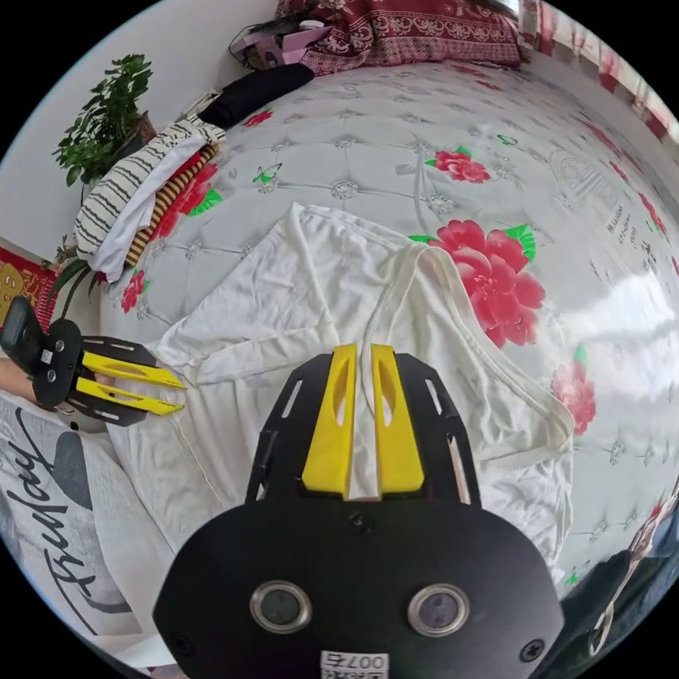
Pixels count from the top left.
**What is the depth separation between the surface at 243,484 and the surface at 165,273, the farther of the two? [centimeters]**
10.1 centimetres.

